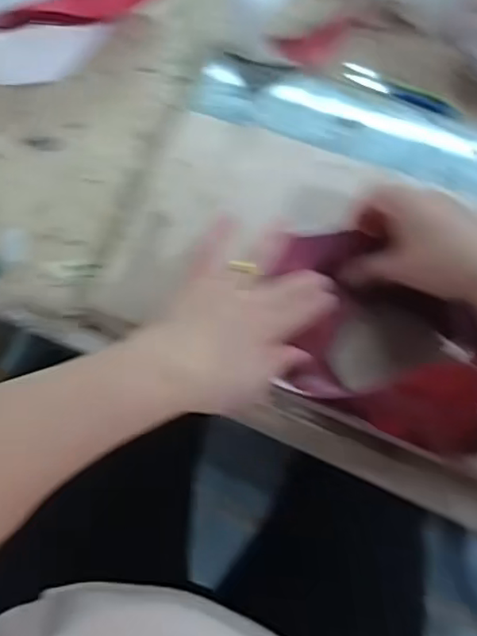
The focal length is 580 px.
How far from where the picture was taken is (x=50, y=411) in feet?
1.06

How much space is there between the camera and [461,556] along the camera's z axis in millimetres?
1085

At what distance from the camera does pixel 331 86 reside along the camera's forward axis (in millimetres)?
579

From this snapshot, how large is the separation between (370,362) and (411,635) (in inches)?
10.62

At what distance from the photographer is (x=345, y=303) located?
476 millimetres

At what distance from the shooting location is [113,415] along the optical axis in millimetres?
346

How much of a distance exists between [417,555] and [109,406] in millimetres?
380

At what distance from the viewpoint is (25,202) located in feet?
1.57

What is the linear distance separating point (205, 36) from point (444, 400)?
40.6cm

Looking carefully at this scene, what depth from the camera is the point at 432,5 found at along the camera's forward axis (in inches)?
22.61

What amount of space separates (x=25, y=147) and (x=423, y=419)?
385mm

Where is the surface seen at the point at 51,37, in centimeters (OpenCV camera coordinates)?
(-18.2, -27.6, 51.2)

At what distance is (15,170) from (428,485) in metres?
0.41

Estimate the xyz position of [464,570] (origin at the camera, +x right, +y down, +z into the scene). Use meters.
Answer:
(0.334, 0.375, 1.106)

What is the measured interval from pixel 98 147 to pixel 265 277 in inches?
8.00

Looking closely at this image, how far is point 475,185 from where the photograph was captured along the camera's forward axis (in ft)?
1.77

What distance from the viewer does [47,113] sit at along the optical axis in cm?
51.5

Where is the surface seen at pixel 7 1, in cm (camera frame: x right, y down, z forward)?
(-21.6, -29.8, 47.7)
